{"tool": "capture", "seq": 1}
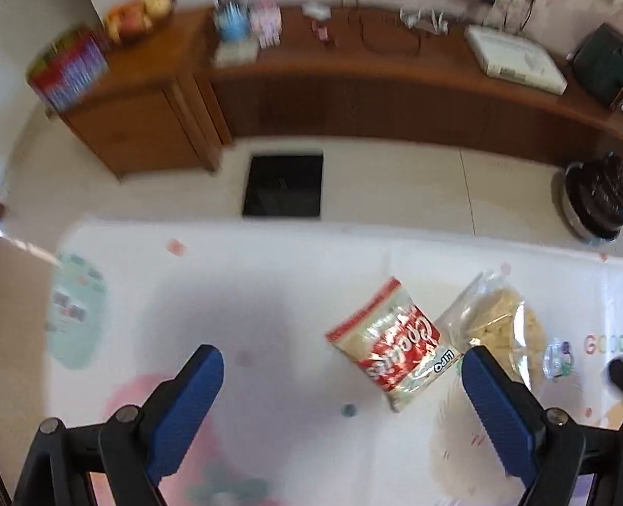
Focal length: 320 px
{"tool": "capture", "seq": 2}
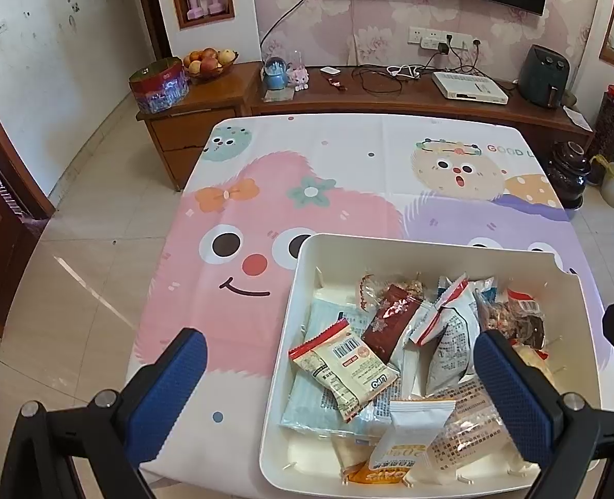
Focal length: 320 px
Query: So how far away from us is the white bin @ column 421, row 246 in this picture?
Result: 31 centimeters
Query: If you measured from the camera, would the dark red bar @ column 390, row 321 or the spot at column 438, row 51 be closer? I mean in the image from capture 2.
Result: The dark red bar @ column 390, row 321
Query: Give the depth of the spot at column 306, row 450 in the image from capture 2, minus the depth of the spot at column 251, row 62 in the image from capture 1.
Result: -49 centimeters
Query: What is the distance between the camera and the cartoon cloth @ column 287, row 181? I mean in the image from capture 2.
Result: 51 centimeters
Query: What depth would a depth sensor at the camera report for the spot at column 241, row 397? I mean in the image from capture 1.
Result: 22 centimeters
